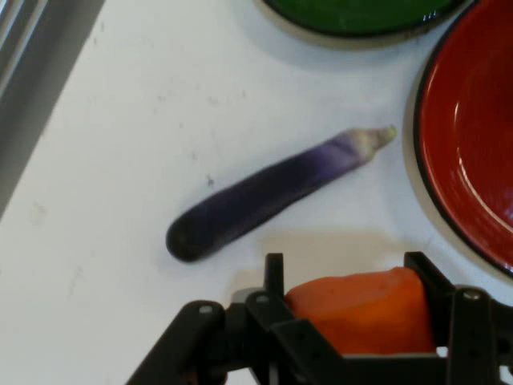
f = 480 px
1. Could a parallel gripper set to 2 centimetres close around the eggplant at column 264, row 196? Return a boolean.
False
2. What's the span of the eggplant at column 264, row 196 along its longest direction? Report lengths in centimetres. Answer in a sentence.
I'd put the eggplant at column 264, row 196 at 19.1 centimetres.
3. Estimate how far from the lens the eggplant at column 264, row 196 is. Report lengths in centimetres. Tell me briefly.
Maybe 37.5 centimetres.
